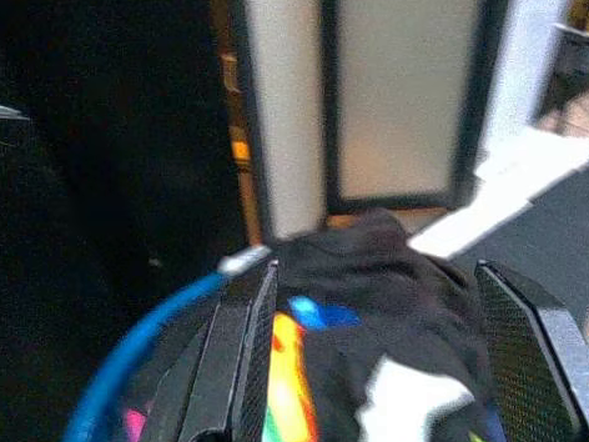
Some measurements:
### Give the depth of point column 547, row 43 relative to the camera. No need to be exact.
About 1.04m.

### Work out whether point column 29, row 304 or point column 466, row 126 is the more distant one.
Point column 466, row 126.

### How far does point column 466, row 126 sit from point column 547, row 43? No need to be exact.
About 0.25m.

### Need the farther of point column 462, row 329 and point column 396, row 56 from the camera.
Point column 396, row 56.

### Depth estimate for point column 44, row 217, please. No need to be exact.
About 0.35m.

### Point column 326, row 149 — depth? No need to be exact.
About 1.04m.

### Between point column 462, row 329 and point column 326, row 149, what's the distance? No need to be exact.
About 0.74m.

